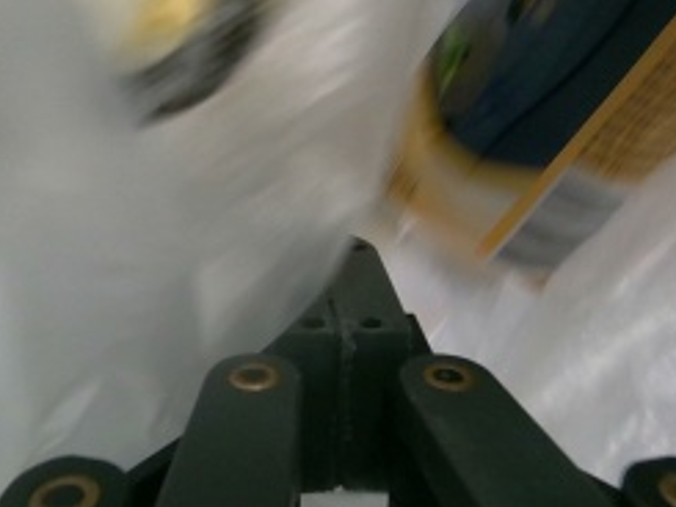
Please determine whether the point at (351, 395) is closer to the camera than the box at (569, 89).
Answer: yes
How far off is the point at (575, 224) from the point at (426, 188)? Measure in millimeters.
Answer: 32
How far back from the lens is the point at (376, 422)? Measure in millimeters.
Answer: 79
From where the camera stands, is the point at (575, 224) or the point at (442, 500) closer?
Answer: point at (442, 500)
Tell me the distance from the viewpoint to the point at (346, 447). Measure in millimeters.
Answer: 78
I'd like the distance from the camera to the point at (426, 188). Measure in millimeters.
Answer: 141
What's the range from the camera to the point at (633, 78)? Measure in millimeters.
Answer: 100
